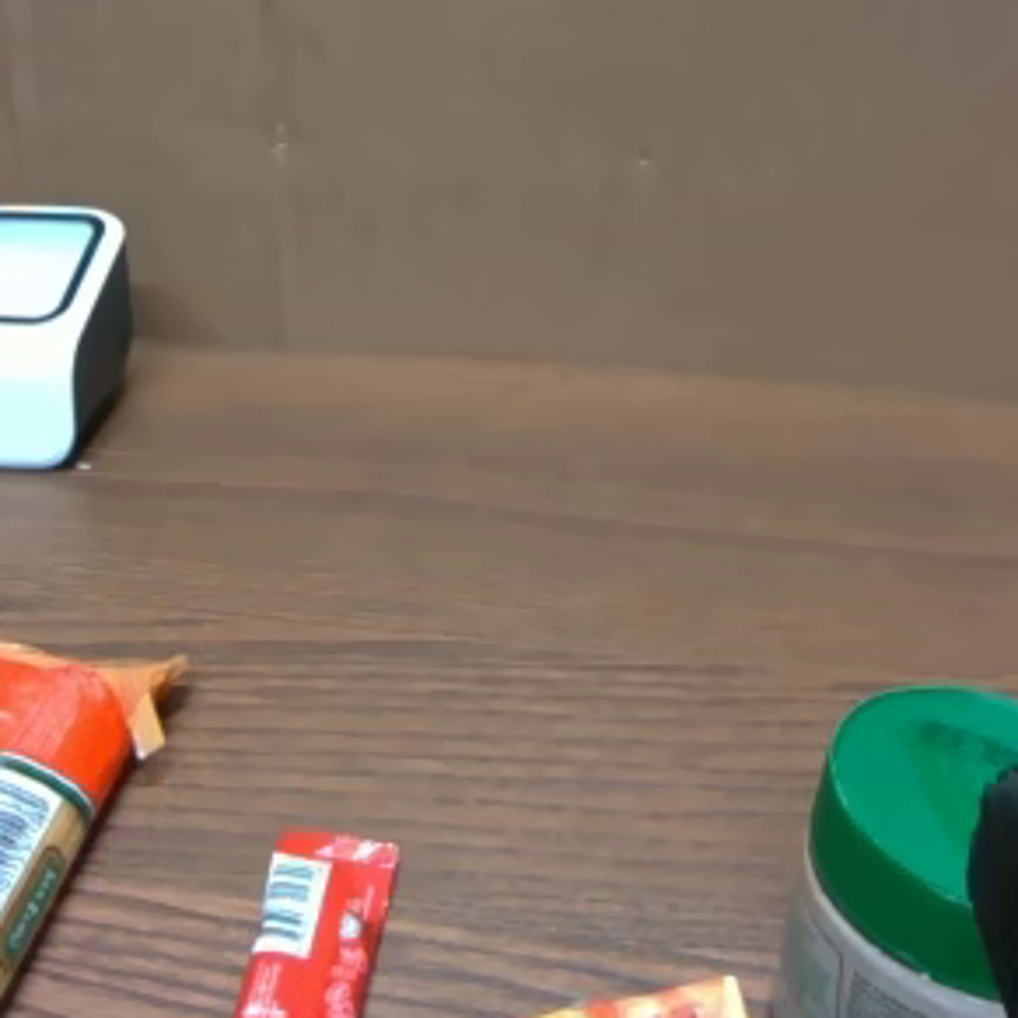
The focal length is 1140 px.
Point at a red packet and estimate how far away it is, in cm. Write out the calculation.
Pixel: (330, 876)
Endpoints: (259, 926), (372, 953)
Span in pixels = √((372 - 259)² + (953 - 926)²) = 116 px
Actual span ≈ 2.9 cm
Depth = focal length × actual span / span in pixels = 1140 × 2.9 / 116 = 28.5 cm
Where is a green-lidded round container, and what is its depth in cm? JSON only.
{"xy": [928, 739], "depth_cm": 24.2}
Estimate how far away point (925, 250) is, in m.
0.568
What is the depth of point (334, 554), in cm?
45.8
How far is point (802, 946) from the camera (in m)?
0.248
